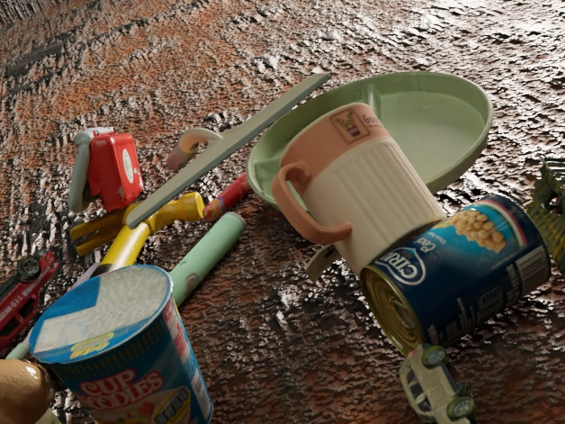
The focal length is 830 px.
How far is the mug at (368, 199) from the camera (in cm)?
59.5
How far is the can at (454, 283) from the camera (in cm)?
56.3
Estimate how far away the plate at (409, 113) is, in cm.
74.7
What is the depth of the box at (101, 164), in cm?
87.8
